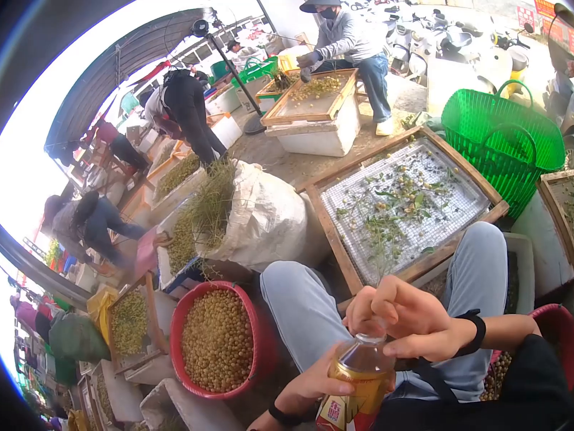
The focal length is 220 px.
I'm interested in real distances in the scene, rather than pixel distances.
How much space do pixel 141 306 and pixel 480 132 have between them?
2195 millimetres

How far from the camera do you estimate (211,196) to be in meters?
0.590

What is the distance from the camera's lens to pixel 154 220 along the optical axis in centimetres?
159.9

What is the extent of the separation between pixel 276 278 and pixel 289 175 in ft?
3.831

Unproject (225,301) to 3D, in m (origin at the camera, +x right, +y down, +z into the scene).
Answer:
(-0.246, 0.336, 0.796)

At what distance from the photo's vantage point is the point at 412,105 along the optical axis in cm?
148.0

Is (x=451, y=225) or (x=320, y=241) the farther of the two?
(x=320, y=241)

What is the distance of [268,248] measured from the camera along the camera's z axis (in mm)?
695

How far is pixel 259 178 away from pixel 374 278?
1.420 ft

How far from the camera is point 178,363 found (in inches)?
28.23

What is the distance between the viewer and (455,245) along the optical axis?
0.439 meters

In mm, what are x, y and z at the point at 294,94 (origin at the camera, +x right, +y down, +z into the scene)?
(38, -831, 1353)

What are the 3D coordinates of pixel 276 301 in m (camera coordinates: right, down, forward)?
(-0.023, 0.173, 0.422)

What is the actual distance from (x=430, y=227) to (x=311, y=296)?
1.310 feet

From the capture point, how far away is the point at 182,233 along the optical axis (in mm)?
1172

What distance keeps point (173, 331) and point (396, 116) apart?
1957 mm

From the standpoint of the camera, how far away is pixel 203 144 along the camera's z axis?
56.57 inches

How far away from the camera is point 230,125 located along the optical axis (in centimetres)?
210.1

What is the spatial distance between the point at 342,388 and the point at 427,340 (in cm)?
8.9
